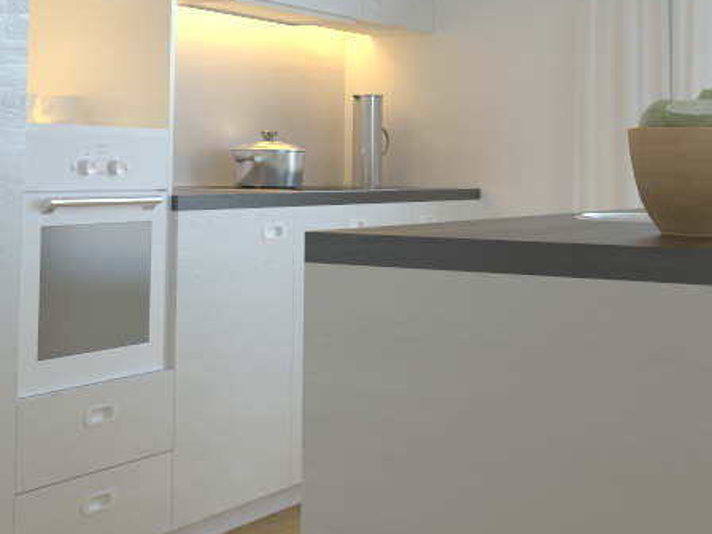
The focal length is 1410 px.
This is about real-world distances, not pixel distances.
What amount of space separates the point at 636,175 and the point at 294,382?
2434mm

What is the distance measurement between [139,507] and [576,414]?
210cm

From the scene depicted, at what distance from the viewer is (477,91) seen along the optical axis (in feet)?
17.7

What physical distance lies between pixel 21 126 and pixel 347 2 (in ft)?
6.48

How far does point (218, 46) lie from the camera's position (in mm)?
4835

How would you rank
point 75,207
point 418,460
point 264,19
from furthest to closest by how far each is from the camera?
point 264,19 > point 75,207 > point 418,460

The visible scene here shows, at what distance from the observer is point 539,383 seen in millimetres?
1702

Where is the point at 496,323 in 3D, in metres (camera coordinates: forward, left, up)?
(1.72, -0.17, -0.06)

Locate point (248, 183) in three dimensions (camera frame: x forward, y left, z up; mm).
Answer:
(4759, 362, 279)

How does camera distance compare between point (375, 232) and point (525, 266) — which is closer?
point (525, 266)

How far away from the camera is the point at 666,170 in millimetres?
1850

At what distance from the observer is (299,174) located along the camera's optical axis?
481cm

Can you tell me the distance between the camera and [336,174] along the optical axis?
222 inches

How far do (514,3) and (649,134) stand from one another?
355cm

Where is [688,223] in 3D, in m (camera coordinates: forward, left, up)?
(1.86, -0.43, 0.06)

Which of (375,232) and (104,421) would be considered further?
(104,421)

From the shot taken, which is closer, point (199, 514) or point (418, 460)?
point (418, 460)

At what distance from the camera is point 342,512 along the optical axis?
6.02 feet

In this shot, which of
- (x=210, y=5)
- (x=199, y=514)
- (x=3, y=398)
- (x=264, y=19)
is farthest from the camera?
(x=264, y=19)

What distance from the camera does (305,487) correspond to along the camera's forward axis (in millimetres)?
1857

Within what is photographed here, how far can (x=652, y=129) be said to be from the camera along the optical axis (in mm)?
1855

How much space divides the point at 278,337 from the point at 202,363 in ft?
1.28

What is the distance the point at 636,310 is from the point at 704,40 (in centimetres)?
347
